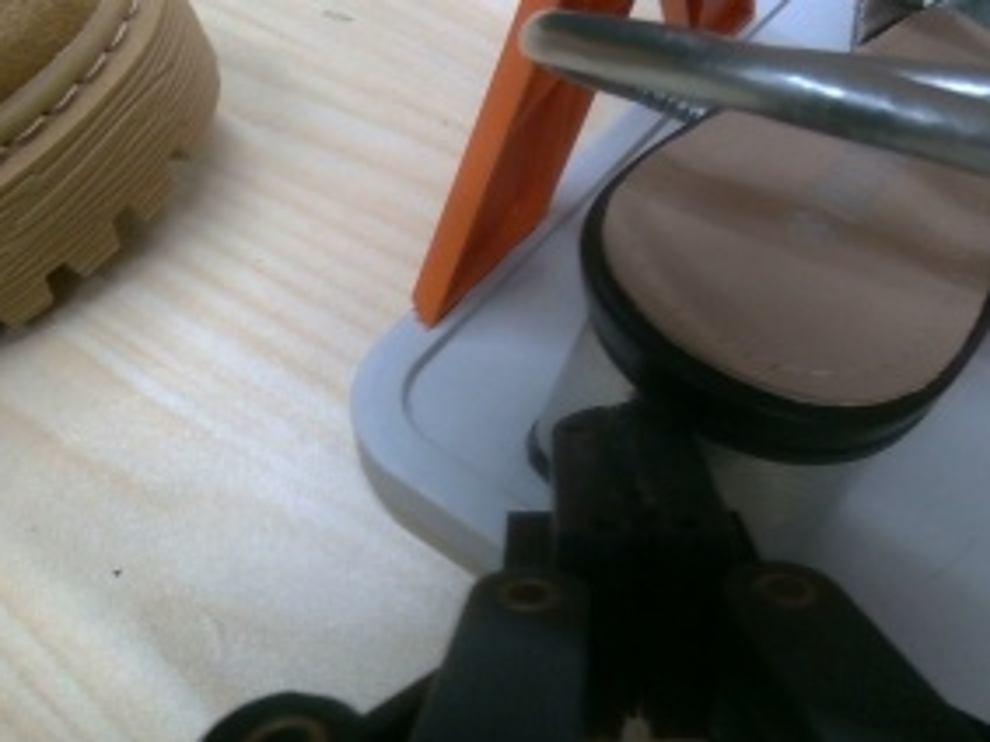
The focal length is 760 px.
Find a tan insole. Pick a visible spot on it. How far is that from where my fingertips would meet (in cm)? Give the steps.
Where the fingertips would meet: at (604, 464), depth ≈ 11.2 cm
Tan insole: at (806, 250), depth ≈ 8.6 cm
Ahead = object depth - fingertip depth = 8.6 - 11.2 = -2.6 cm
Right of the fingertips ≈ 2.1 cm
Down from the fingertips ≈ -2.6 cm
Distance = √(ahead² + right² + down²) = √((-2.6)² + 2.1² + (-2.6)²) = 4.2 cm
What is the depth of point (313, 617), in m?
0.13
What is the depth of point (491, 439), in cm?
13.6
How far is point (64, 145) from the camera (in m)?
0.14
